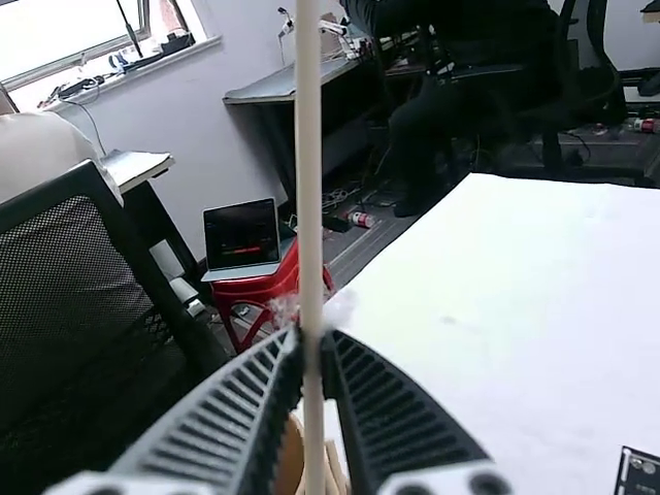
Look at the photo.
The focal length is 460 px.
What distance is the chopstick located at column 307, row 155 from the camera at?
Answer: 12.2 cm
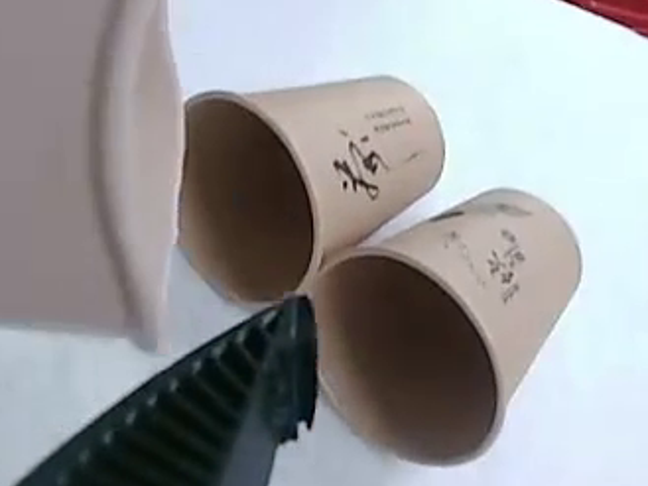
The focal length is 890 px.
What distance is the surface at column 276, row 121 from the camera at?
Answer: 27.3 cm
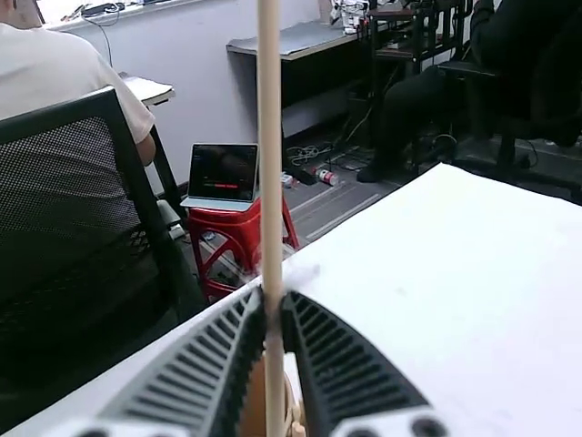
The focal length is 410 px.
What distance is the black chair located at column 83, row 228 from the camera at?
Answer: 69.0 cm
